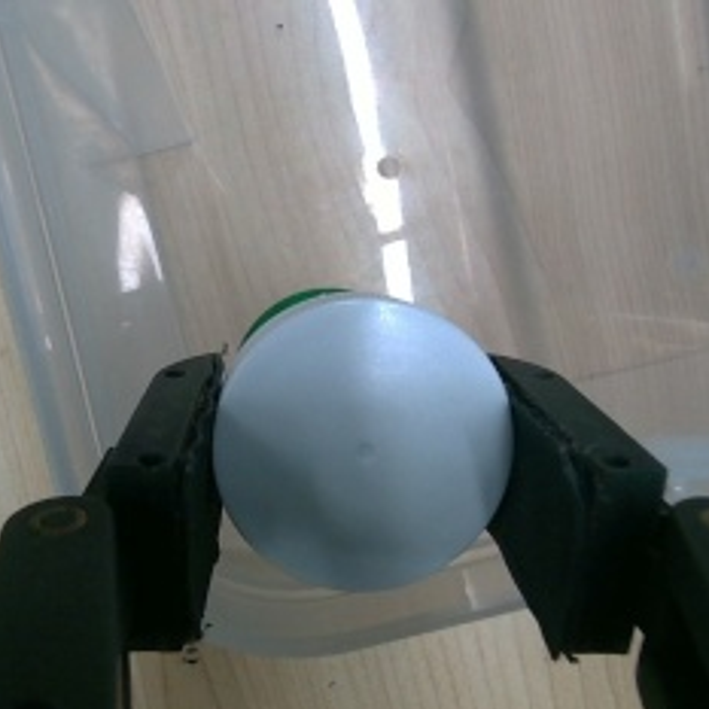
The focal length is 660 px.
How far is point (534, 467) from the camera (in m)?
0.083
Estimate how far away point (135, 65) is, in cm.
18.1
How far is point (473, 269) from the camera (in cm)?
19.0
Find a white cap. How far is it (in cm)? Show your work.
Position in the image: (360, 442)
Opposite edges: (219, 419), (510, 467)
Span in the image = sqrt((510 - 219)**2 + (467 - 419)**2) = 295 px
Real span ~ 3.9 cm
Distance = focal length * real span / span in the image = 660 * 3.9 / 295 = 8.7 cm
